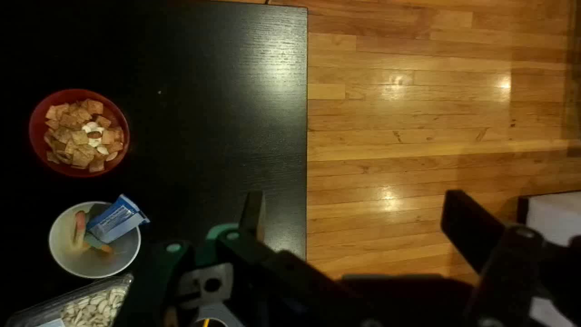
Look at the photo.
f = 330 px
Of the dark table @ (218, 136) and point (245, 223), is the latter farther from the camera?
No.

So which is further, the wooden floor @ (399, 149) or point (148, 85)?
The wooden floor @ (399, 149).

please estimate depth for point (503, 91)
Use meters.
1.537 meters.

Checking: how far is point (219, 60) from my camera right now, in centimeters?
52.8 centimeters.

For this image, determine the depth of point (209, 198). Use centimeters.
56.4 centimeters.

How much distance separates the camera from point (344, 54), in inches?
52.3 inches.

